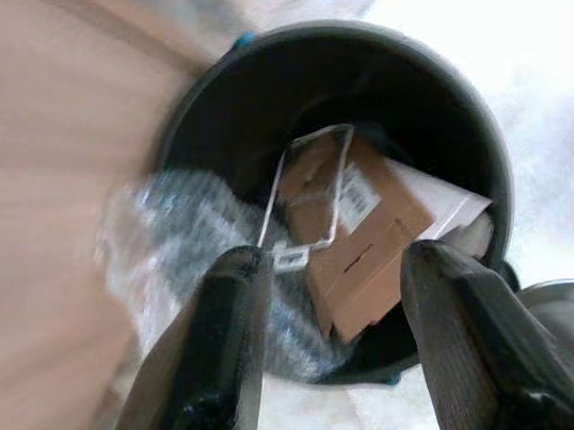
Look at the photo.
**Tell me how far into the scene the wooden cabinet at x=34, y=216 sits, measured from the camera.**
332 millimeters.

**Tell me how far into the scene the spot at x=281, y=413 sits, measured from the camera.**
675 millimeters.

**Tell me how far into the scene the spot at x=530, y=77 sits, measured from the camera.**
563 millimeters.

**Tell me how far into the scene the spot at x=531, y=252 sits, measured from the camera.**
560 millimeters.

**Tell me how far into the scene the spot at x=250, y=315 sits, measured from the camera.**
69 millimeters.

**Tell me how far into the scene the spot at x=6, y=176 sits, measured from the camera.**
291 millimeters.

